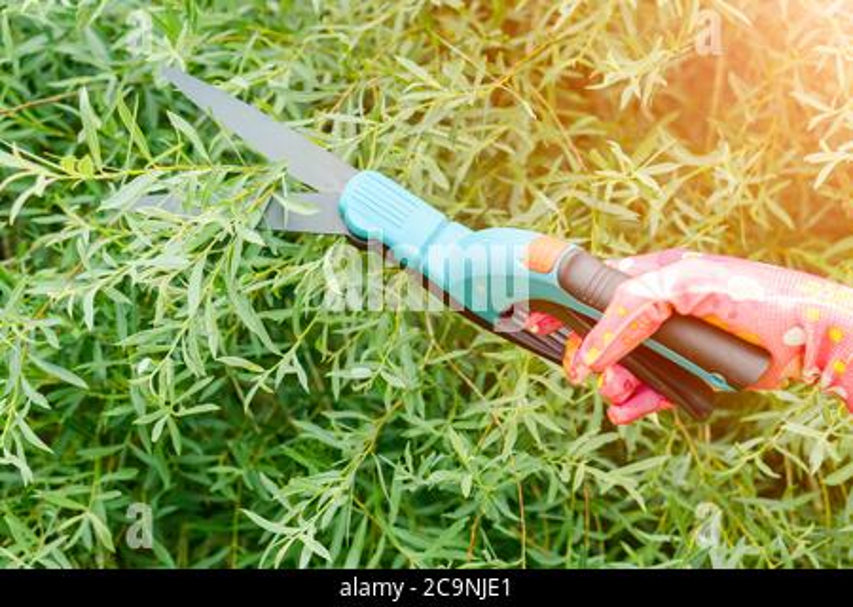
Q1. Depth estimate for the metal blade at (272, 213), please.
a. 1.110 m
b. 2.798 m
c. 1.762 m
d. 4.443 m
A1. a.

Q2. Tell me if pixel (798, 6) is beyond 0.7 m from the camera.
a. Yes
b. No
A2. a.

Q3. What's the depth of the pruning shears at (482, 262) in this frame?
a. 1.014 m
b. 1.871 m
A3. a.

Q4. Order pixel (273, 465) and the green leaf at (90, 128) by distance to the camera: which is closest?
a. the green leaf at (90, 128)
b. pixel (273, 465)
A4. a.

